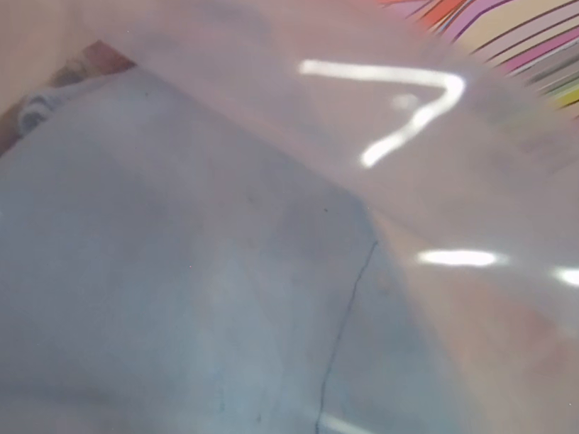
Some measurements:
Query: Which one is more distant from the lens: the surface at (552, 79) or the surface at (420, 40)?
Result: the surface at (552, 79)
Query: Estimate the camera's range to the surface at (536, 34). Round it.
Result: 60 cm
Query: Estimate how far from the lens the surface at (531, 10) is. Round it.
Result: 57 cm
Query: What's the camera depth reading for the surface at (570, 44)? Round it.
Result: 63 cm
